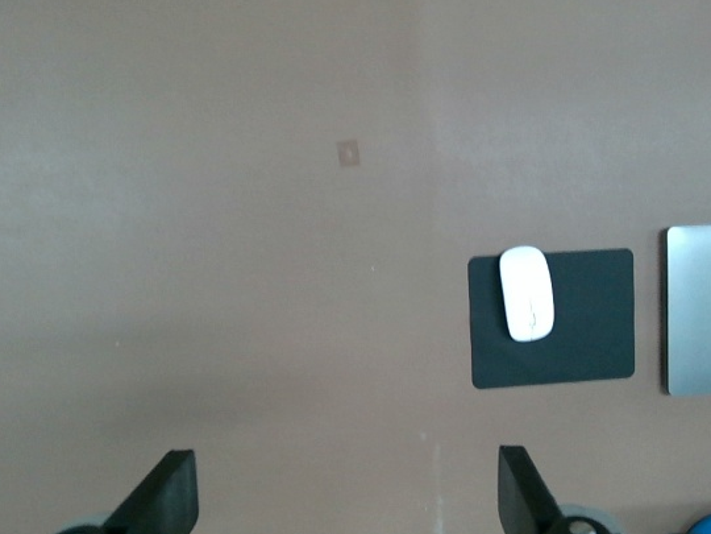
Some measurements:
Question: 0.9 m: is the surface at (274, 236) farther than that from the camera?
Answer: No

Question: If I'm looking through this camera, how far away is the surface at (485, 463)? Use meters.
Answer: 0.626

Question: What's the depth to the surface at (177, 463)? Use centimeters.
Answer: 14.4

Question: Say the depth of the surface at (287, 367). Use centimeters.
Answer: 61.1

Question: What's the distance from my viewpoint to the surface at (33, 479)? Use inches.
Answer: 24.3

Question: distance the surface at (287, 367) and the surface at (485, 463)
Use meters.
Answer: 0.272

